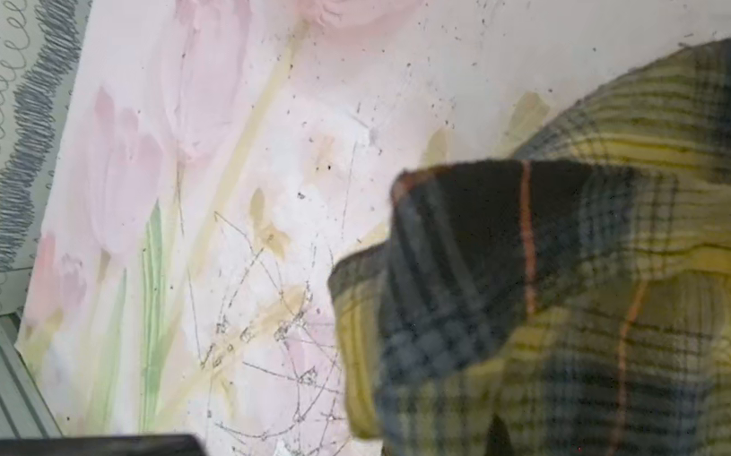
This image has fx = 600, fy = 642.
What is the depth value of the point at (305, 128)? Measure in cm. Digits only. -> 29.2
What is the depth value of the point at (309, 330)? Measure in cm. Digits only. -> 29.5
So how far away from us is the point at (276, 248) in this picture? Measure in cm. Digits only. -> 31.0
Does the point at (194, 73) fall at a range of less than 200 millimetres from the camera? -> No.
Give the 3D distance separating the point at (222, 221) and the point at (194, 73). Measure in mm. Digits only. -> 84
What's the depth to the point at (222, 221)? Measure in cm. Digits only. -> 34.0
